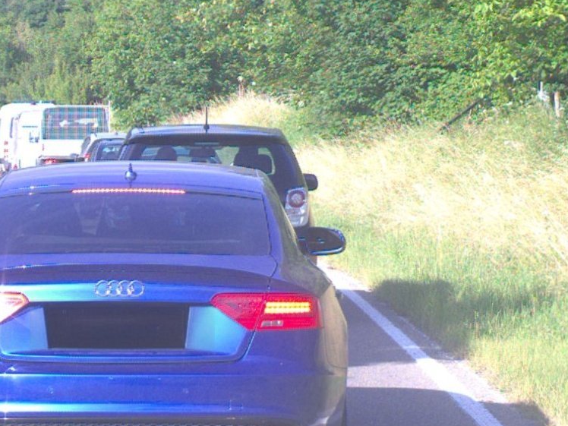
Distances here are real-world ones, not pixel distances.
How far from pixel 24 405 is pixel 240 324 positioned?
869 millimetres

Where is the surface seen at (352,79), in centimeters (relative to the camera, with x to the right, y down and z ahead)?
(167, -324, 6346)

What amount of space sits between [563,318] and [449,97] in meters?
41.9

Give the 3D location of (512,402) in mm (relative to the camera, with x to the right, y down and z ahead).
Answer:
(1329, 1091, 15149)

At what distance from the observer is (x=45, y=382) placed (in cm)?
983

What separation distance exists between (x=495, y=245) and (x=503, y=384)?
38.5 feet

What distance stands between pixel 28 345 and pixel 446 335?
34.6 feet

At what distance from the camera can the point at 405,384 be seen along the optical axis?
16.1 m

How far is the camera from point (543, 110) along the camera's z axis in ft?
151

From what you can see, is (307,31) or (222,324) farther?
(307,31)

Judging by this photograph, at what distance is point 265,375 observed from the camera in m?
9.89

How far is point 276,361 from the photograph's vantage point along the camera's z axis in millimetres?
9893

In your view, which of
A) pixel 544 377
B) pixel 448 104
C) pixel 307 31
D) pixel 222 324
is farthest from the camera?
pixel 307 31

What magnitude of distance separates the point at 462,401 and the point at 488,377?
5.60 feet

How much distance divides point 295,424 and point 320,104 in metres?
60.1

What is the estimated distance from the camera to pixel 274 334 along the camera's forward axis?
990cm

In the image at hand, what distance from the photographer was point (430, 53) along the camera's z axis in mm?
51118

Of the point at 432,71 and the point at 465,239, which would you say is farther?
the point at 432,71

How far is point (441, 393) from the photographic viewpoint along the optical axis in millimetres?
15522

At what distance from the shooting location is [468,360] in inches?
710

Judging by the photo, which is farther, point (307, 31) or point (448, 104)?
point (307, 31)

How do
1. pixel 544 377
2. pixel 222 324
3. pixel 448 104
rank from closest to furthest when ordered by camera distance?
pixel 222 324 < pixel 544 377 < pixel 448 104

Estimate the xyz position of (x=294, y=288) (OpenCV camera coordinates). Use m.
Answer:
(0.04, 0.29, 9.94)
